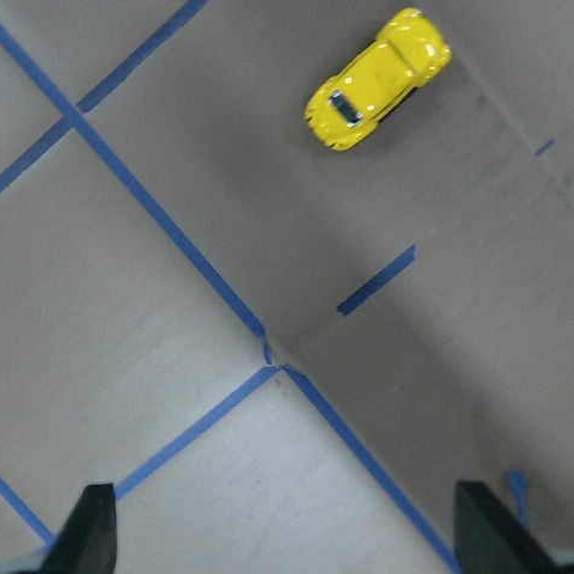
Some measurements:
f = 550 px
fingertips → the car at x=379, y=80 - 31 cm
